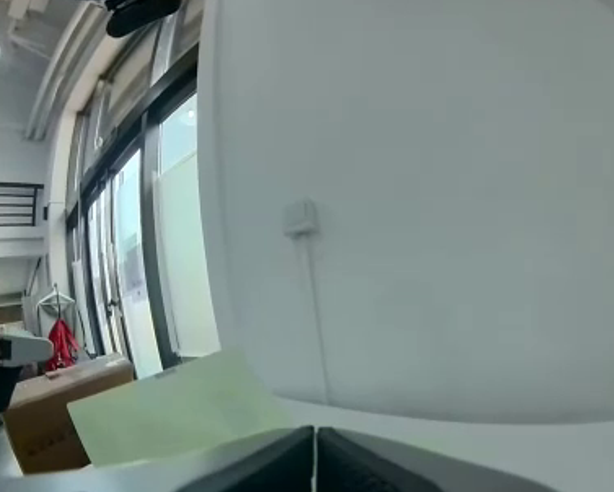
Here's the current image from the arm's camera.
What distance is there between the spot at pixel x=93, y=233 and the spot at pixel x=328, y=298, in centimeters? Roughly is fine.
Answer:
around 313 cm
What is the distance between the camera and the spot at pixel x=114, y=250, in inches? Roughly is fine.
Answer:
around 80 in
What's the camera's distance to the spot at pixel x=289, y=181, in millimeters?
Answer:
around 711 mm
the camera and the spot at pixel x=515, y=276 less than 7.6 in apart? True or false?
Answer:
false
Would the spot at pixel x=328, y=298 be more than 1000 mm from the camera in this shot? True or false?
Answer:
false
